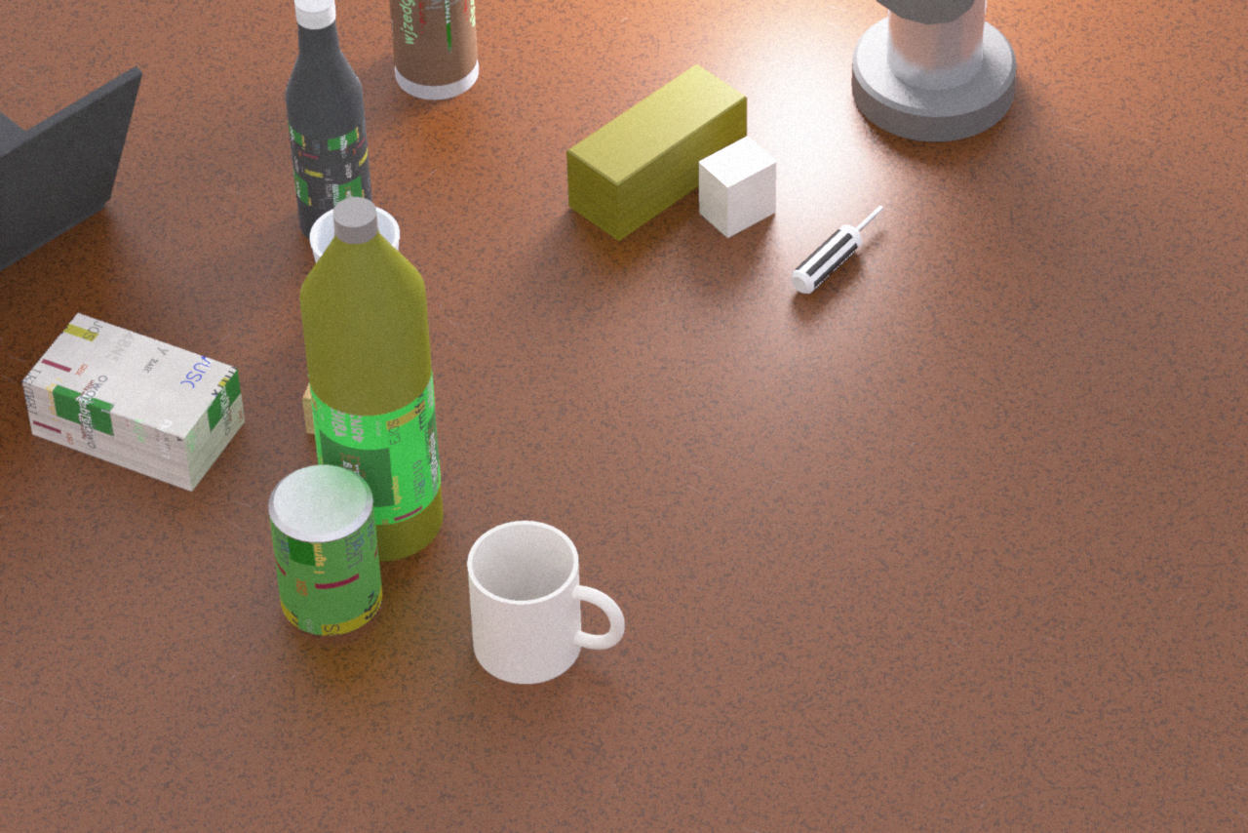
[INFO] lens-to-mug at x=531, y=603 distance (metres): 2.63
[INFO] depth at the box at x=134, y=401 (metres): 2.81
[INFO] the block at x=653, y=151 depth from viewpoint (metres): 2.99
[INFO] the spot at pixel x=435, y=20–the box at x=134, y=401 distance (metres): 0.45
